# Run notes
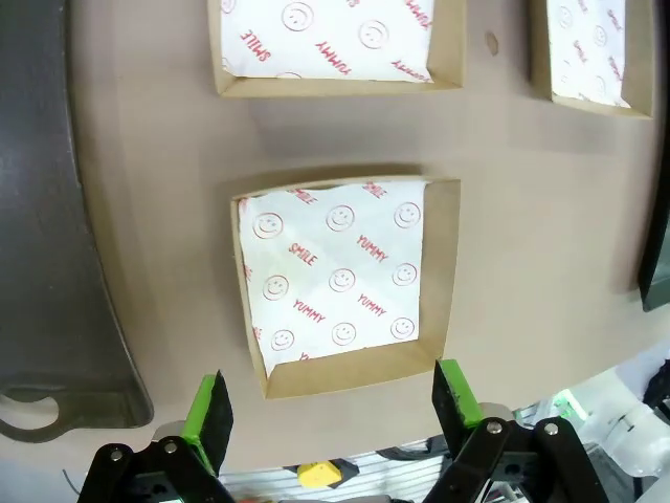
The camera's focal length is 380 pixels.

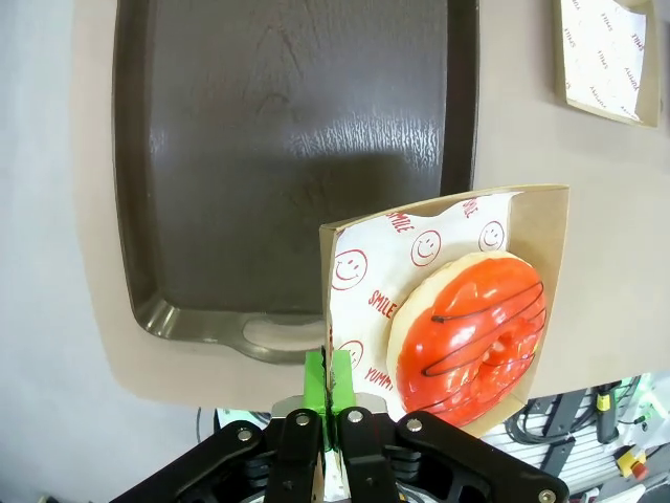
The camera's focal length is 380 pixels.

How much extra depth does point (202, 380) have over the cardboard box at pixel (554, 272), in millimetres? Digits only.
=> 185
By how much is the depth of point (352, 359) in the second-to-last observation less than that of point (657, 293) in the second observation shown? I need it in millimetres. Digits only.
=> 78
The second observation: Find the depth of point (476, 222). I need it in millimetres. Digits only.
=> 165
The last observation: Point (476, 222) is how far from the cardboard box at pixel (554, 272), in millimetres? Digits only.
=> 60
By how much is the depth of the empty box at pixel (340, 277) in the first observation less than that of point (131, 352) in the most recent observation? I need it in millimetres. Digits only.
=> 101
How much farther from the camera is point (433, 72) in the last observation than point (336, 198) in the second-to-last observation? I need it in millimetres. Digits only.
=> 43
